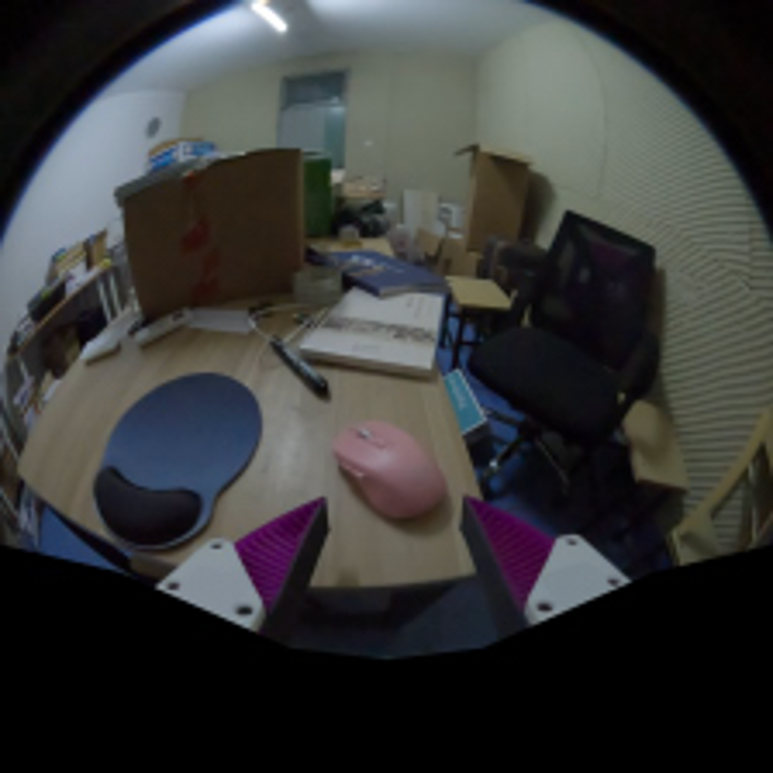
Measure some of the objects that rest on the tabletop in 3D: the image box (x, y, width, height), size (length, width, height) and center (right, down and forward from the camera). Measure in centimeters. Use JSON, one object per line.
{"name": "pink computer mouse", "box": [335, 421, 110, 97], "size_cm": [9.8, 5.7, 3.6], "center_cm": [0.0, 7.0, 24.7]}

